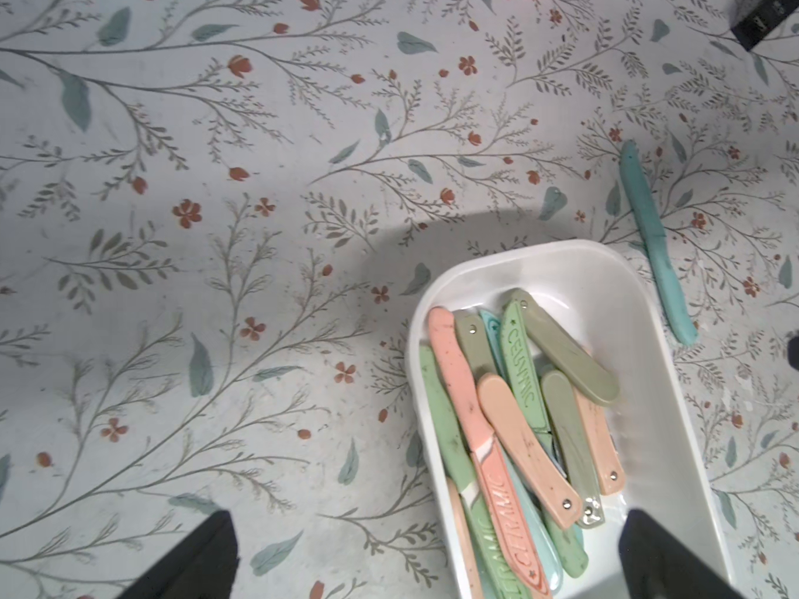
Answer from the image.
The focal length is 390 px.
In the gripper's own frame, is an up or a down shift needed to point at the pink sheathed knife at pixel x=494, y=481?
Go down.
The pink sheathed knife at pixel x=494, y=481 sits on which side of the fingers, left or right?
Confirmed: right.
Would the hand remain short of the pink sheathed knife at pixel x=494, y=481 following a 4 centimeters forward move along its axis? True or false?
True.
